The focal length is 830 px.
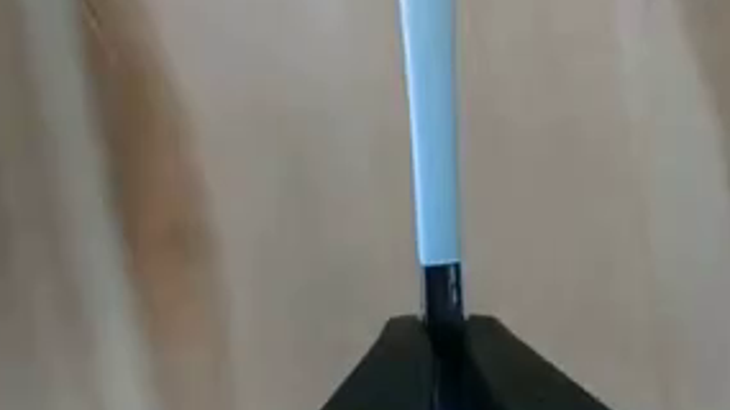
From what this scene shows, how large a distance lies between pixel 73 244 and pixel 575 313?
0.288ft

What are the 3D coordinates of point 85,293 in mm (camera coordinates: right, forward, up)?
(-48, 144, -15)

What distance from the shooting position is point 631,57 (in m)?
0.143

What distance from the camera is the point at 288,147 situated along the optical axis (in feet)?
0.471

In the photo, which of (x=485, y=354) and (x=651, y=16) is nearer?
(x=485, y=354)

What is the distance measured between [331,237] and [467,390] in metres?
0.059

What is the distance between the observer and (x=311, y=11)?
143 millimetres

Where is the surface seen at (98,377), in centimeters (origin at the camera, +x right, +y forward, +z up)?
(-4.6, 14.4, -3.0)

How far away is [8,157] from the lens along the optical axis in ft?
0.472

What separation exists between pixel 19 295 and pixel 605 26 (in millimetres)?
112

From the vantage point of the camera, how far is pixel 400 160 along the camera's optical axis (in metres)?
0.144

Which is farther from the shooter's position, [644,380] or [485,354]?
[644,380]

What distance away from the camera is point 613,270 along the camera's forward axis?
0.471 ft

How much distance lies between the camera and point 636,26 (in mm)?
143

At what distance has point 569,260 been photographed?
144 mm

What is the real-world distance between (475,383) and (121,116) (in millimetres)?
85

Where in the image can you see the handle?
[426,55]
